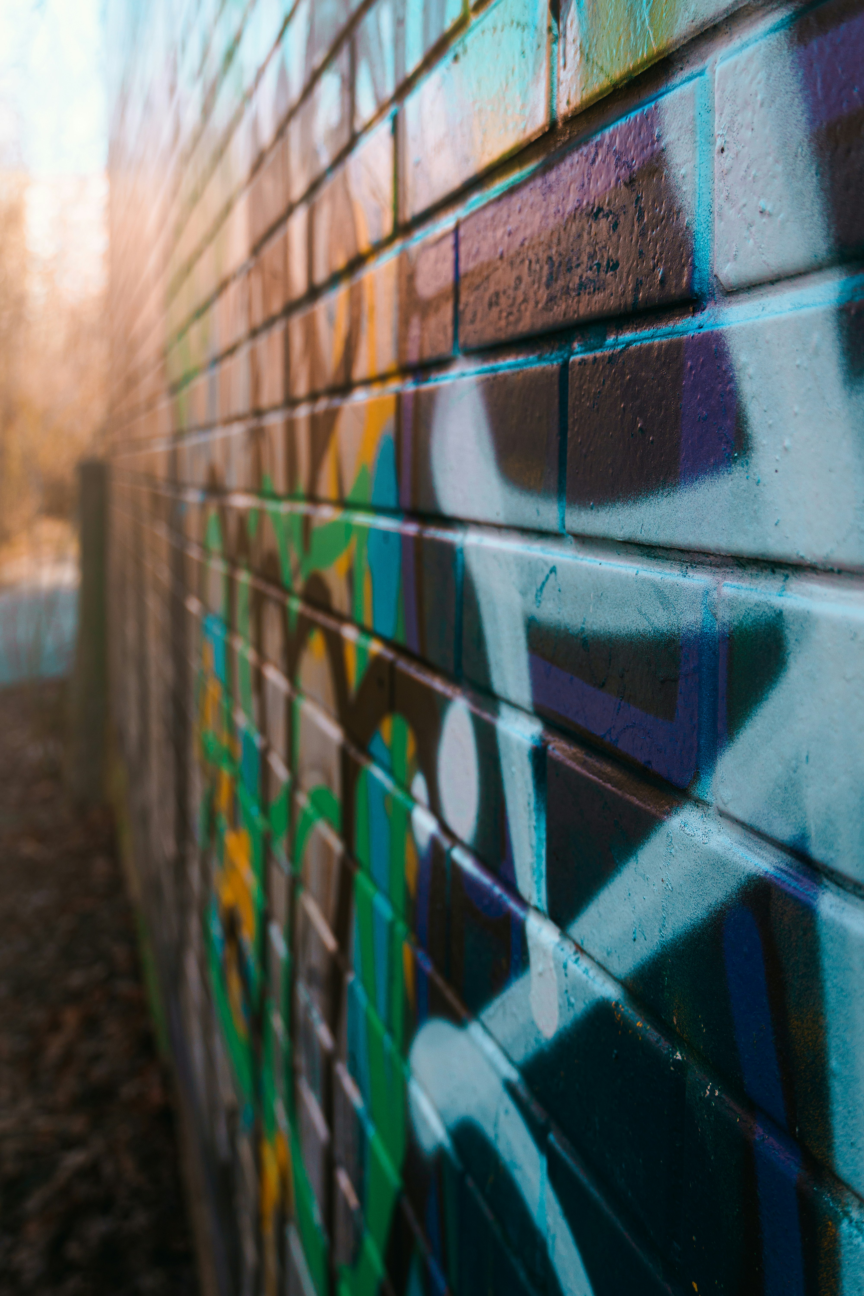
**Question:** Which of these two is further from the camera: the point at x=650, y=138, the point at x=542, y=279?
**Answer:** The point at x=542, y=279

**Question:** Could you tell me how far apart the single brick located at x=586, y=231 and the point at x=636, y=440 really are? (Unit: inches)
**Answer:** About 3.6in

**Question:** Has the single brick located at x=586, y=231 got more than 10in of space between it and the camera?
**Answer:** Yes

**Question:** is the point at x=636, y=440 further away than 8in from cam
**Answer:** Yes

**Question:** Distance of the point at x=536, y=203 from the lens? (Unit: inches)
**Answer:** About 20.9in

